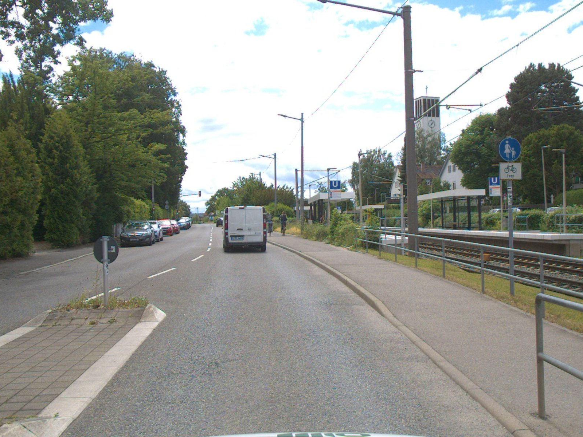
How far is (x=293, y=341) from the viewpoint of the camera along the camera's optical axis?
7.29 metres

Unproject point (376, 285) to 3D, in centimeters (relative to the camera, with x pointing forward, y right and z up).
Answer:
(1182, 171, -128)

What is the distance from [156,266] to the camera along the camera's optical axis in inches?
729

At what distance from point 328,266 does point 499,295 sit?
6.51 meters

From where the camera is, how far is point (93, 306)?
898 cm

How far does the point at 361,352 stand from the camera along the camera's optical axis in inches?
264

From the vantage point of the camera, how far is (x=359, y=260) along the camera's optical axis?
1820 centimetres

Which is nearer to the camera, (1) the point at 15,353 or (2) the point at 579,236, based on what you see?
(1) the point at 15,353

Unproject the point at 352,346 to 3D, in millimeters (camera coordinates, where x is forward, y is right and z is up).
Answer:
(6967, 718, -1445)

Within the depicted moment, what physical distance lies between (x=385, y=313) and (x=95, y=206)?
29989mm

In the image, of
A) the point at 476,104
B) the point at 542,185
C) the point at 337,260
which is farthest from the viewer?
the point at 542,185

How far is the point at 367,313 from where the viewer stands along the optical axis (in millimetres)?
9317

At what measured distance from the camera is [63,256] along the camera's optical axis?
2566 cm

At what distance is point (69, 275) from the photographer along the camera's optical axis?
1729 cm

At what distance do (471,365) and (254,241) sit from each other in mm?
19199

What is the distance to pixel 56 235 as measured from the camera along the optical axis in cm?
3163

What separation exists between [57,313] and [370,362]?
16.2 feet

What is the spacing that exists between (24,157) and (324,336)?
68.5 feet

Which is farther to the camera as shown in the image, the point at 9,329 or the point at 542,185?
the point at 542,185

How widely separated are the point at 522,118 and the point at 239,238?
162 ft

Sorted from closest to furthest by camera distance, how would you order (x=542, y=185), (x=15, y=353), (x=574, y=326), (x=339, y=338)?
(x=15, y=353), (x=339, y=338), (x=574, y=326), (x=542, y=185)

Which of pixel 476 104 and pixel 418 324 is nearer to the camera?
pixel 418 324

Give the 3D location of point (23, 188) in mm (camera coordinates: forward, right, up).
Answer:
(23514, -10706, 1135)
